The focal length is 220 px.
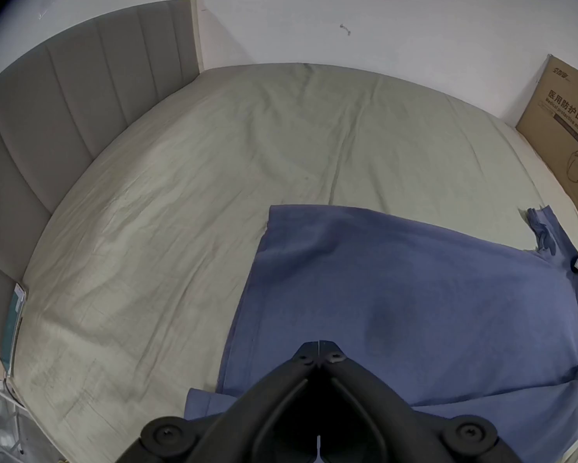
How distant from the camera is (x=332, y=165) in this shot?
295 millimetres

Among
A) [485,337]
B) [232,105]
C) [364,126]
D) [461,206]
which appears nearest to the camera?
[485,337]

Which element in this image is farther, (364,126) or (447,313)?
(364,126)

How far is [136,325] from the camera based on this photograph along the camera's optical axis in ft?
0.56

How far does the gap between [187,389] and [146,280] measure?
0.388ft

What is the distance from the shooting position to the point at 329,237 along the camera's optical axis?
22.0cm

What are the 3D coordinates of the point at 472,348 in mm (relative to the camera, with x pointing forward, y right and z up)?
(142, 175, -110)

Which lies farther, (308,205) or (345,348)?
(308,205)

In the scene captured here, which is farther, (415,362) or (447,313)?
(447,313)

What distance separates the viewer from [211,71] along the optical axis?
732 mm

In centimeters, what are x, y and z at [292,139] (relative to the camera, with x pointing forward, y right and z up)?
(33.8, 0.3, 14.8)

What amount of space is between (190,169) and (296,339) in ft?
0.89

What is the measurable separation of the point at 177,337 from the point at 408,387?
202 millimetres

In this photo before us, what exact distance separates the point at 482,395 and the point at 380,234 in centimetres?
20.0

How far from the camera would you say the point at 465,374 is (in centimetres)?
12.7

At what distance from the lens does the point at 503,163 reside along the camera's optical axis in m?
0.35

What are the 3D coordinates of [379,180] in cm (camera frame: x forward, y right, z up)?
(27.8, 12.0, 7.1)

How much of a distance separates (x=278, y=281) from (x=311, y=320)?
46 mm

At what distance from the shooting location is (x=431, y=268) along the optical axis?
0.20 meters

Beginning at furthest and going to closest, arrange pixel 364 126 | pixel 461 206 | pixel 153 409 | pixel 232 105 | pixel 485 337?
pixel 232 105 > pixel 364 126 > pixel 461 206 > pixel 485 337 > pixel 153 409

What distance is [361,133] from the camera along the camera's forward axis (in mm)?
356

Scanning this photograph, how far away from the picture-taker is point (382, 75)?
2.212 feet

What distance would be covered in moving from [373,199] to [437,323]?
0.528ft
